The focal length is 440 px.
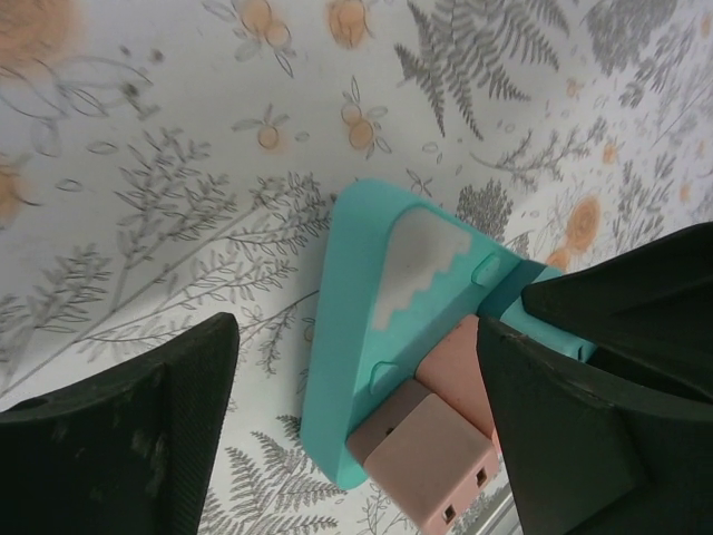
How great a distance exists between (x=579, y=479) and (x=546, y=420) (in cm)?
1.5

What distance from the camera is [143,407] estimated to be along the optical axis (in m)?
0.085

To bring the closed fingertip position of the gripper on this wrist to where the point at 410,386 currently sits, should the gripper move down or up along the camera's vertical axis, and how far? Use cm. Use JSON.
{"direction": "down", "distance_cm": 2.9}

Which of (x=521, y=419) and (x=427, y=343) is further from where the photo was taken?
(x=427, y=343)

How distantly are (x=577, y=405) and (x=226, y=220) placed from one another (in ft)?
0.435

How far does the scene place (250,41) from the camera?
0.156 metres

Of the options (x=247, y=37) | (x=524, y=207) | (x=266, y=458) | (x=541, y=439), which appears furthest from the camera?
(x=524, y=207)

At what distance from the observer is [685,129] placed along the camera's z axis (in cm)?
35.7

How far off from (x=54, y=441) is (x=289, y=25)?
0.155 meters

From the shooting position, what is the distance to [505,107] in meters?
0.235

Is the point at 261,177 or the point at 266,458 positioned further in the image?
the point at 266,458

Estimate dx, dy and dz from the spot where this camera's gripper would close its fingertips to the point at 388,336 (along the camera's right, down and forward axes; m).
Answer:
(0.012, 0.007, 0.018)

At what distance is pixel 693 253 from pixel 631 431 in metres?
0.137

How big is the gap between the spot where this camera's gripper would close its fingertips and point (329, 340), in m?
0.030

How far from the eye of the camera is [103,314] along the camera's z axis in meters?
0.151

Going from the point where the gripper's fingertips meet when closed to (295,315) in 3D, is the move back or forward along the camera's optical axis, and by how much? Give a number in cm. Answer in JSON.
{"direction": "forward", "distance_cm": 4.5}

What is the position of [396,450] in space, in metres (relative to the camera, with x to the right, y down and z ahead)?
(0.016, 0.068, 0.163)

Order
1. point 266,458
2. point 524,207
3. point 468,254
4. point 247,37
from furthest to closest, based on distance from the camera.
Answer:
point 524,207, point 266,458, point 468,254, point 247,37

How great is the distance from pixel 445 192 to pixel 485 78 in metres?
0.061

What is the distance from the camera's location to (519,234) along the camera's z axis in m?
0.268

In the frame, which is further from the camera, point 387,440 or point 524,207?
point 524,207

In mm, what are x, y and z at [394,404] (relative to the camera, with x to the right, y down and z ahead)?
(17, 54, 173)

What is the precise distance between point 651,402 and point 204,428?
0.337 feet

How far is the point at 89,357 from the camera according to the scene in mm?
152

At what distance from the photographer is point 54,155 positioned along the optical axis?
133 millimetres

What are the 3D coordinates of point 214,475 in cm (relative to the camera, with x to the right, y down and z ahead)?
(-6.1, 9.1, 19.1)

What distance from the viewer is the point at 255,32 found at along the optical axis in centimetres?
15.7
